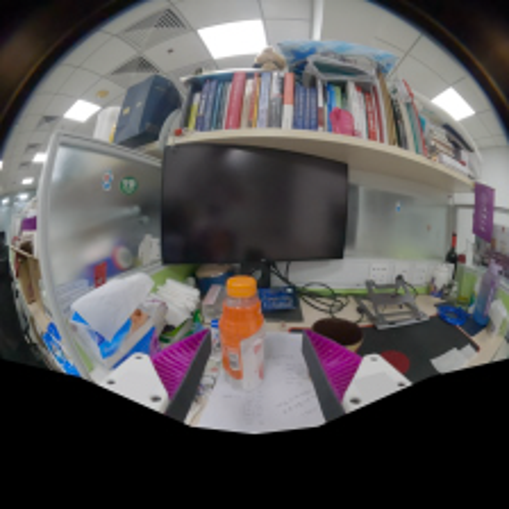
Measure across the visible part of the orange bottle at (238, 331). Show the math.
Physical span ≈ 5.0 cm
Edge pixels: (221, 334), (262, 329)
Apparent span = √((262 - 221)² + (334 - 329)²) = 41 px
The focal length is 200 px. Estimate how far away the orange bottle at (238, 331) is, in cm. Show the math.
Distance = focal length × physical span / apparent span = 200 × 5.0 / 41 = 24.4 cm
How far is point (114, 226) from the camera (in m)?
0.34
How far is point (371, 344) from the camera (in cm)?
38.3
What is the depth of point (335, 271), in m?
0.62
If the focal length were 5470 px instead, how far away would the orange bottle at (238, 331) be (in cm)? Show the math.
Distance = focal length × physical span / apparent span = 5470 × 5.0 / 41 = 667.1 cm
